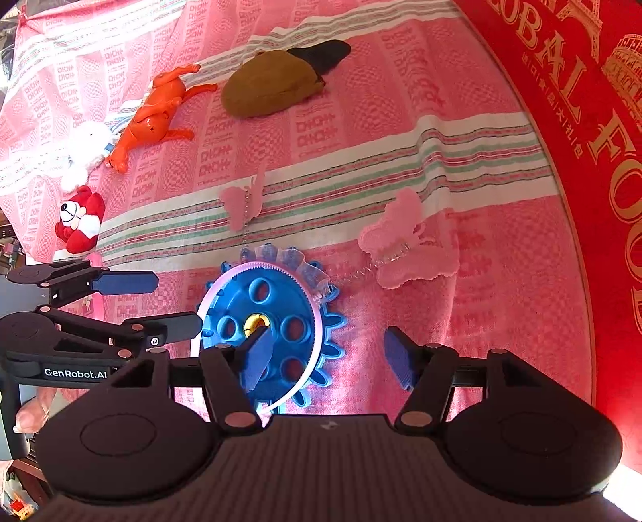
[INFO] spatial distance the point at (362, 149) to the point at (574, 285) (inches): 8
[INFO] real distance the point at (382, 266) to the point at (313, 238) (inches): 2
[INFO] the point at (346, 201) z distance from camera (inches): 9
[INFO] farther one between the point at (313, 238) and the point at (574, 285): point at (313, 238)
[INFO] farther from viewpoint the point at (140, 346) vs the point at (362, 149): point at (362, 149)
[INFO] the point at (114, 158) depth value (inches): 11
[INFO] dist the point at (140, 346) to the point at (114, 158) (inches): 11
